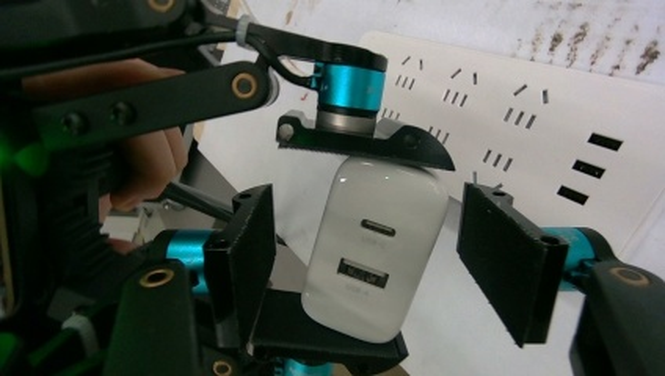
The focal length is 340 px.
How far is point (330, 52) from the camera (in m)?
0.063
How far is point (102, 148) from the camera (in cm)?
8.0
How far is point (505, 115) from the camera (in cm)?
19.0
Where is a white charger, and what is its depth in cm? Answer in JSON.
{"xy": [385, 215], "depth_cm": 6.7}
